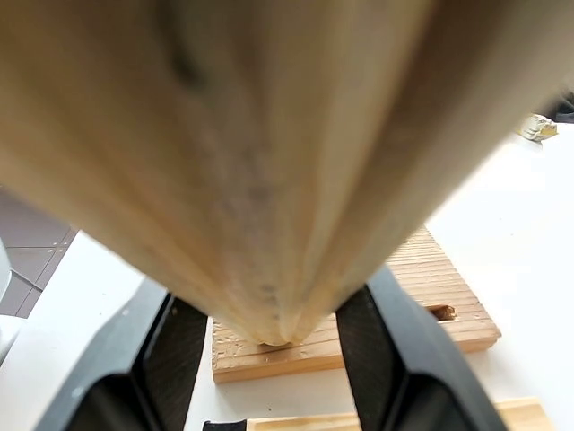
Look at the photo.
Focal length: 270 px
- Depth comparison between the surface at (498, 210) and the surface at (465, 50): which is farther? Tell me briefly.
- That would be the surface at (498, 210).
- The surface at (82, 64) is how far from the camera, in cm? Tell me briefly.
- It's 3.7 centimeters away.
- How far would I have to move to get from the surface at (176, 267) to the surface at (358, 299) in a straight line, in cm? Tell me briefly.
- Close to 4.5 centimeters.
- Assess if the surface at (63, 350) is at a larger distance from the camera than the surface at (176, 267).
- Yes.
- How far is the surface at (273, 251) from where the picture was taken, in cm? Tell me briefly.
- About 5.8 centimeters from the camera.
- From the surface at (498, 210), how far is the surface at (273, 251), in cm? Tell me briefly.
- That's roughly 41.3 centimeters.
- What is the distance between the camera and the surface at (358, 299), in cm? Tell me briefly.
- Somewhere near 7.0 centimeters.
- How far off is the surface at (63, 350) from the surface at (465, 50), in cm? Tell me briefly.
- The distance is about 27.8 centimeters.
